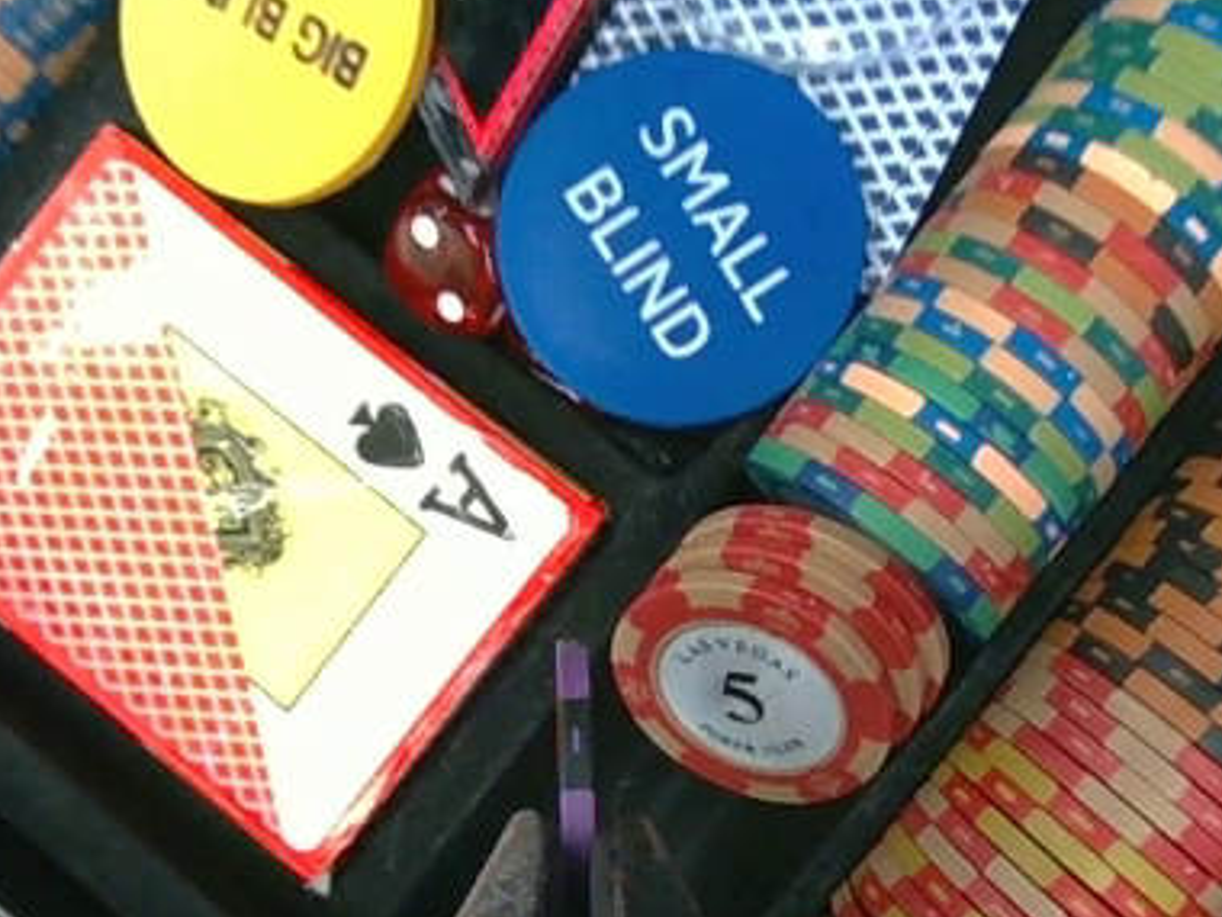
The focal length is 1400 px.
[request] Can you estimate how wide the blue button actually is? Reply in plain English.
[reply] About 4.8 cm.
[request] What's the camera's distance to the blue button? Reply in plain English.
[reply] Roughly 18.1 cm.
